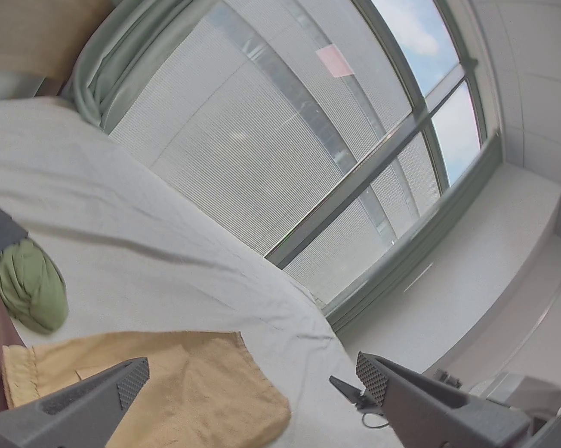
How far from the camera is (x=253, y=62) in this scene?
1053 mm

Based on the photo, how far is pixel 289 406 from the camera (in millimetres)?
433

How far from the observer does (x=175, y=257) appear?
0.566 metres

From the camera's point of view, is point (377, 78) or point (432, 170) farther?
point (432, 170)

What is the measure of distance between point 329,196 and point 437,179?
1.139m

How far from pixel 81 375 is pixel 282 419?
1.257ft

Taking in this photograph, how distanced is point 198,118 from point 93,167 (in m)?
0.665

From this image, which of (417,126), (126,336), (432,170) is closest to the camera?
(126,336)

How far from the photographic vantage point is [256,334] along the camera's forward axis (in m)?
0.596

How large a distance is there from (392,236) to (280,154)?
1197 mm

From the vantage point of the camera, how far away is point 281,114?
1230mm

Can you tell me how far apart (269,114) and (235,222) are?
0.676m

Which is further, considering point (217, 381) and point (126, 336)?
point (217, 381)

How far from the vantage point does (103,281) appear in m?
0.307

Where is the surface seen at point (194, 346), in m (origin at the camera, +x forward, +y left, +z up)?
(0.362, 0.159, -0.232)

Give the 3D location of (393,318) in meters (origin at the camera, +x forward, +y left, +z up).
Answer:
(1.842, -1.052, -0.833)

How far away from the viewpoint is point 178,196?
0.977 m

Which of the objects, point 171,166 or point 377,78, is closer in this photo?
point 171,166

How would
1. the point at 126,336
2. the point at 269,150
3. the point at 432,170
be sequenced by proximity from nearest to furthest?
1. the point at 126,336
2. the point at 269,150
3. the point at 432,170

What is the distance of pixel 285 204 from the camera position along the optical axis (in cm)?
148.4

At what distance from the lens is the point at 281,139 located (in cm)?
129.1

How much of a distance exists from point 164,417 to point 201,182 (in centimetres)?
115.7

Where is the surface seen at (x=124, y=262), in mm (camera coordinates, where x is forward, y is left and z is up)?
(388, 321, -75)
